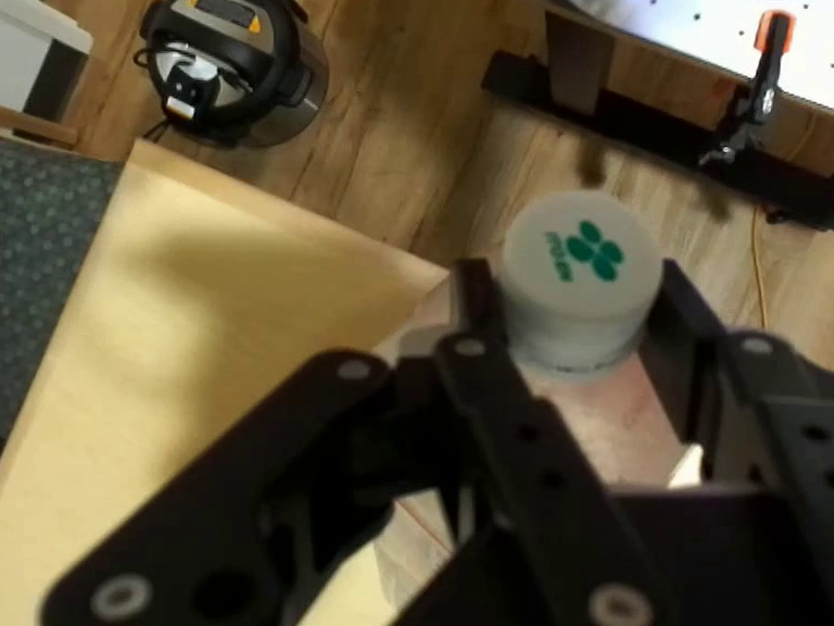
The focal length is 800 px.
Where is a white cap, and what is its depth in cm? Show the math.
Location: (580, 259)
Opposite edges: (558, 373), (597, 191)
Span in the image = √((597 − 558)² + (373 − 191)²) = 186 px
Physical span ≈ 3.7 cm
Depth = focal length × physical span / span in the image = 800 × 3.7 / 186 = 15.9 cm
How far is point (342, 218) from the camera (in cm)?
157.1
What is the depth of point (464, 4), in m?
1.55
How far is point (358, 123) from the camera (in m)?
1.58
